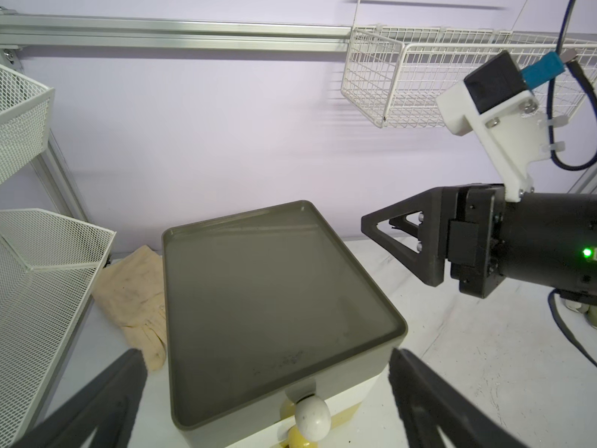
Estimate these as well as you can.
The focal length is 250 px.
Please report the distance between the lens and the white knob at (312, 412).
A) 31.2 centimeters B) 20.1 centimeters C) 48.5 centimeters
B

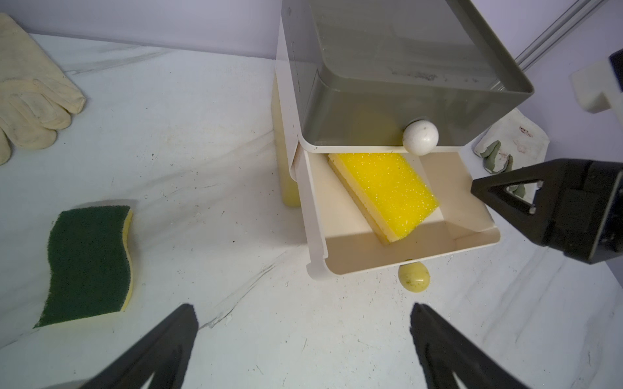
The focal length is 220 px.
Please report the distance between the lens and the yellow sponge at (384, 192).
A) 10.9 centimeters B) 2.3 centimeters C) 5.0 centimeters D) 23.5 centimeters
D

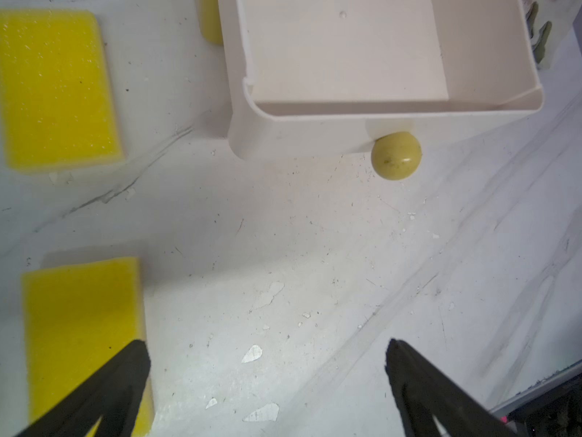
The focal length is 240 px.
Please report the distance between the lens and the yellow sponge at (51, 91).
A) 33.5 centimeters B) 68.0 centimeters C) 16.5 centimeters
C

